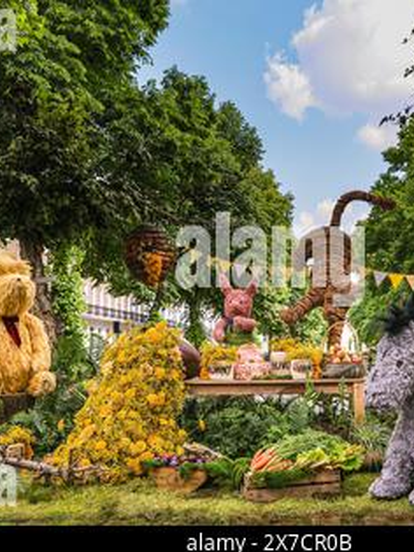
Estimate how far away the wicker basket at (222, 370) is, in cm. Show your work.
Opposite edges: (208, 370), (234, 370)
Physical span ≈ 26.4 cm
Apparent span = 234 - 208 = 26 px
Focal length ≈ 660 px
Distance from the camera = focal length · physical span / apparent span = 660 · 26.4 / 26 = 670.2 cm
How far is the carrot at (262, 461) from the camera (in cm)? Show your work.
Opposite edges: (250, 470), (272, 448)
Physical span ≈ 23.6 cm
Apparent span = √((272 - 250)² + (470 - 448)²) = 31 px
Distance from the camera = focal length · physical span / apparent span = 660 · 23.6 / 31 = 502.5 cm
